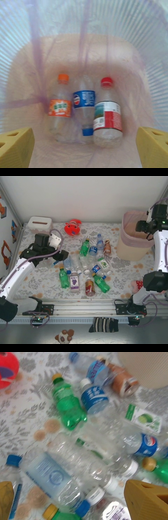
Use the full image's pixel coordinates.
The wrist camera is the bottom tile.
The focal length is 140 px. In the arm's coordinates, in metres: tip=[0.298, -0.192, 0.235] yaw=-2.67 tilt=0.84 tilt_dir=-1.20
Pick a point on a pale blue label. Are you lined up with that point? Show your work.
Pale blue label: at (50, 474)
Going straight down, the gripper lands at: (59, 491)
Error right in the image ≈ -0.016 m
Error up in the image ≈ 0.030 m
Image right, in the arm's axes = (cos(yaw), sin(yaw)) = (cos(-2.67), sin(-2.67)) = (-0.891, -0.454)
Image up, in the arm's axes = (-sin(yaw), cos(yaw)) = (0.454, -0.891)
Move = error right × image right + error up × image up = -0.016 × (-0.891, -0.454) + 0.030 × (0.454, -0.891) = (0.028, -0.019) m
Goal = tip + move = (0.298, -0.192) + (0.028, -0.019) = (0.326, -0.211) m
Distance to move = √(0.028² + (-0.019)²) = 0.034 m
Lined up (within 0.02 m)? 0.034 ≥ 0.02, so no
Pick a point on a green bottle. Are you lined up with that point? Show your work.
Green bottle: at (67, 408)
Going straight down, the gripper lands at: (59, 491)
Error right in the image ≈ 0.020 m
Error up in the image ≈ 0.185 m
Image right, in the arm's axes = (cos(yaw), sin(yaw)) = (cos(-2.67), sin(-2.67)) = (-0.891, -0.454)
Image up, in the arm's axes = (-sin(yaw), cos(yaw)) = (0.454, -0.891)
Move = error right × image right + error up × image up = 0.020 × (-0.891, -0.454) + 0.185 × (0.454, -0.891) = (0.066, -0.174) m
Goal = tip + move = (0.298, -0.192) + (0.066, -0.174) = (0.364, -0.366) m
Distance to move = √(0.066² + (-0.174)²) = 0.186 m
Lined up (within 0.02 m)? 0.186 ≥ 0.02, so no
